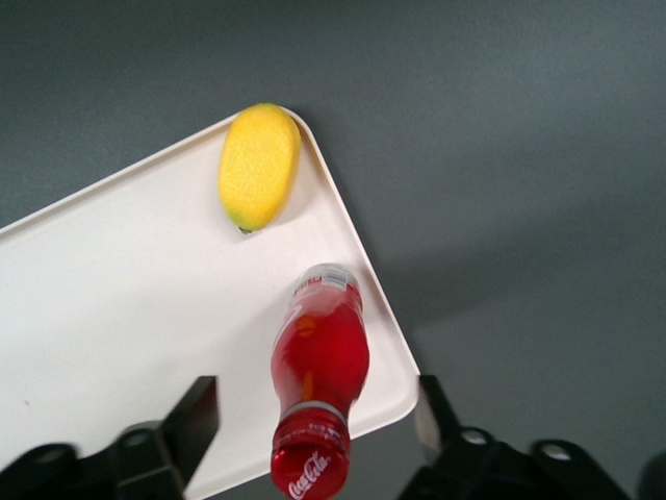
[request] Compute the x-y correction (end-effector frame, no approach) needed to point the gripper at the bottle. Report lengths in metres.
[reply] right 0.002, up 0.007
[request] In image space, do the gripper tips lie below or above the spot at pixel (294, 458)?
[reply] above
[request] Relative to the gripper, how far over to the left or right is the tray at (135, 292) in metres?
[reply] left 0.146
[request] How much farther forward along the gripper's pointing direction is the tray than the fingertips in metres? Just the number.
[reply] 0.152
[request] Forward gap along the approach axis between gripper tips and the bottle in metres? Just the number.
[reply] 0.011
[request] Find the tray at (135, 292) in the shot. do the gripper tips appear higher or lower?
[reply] lower
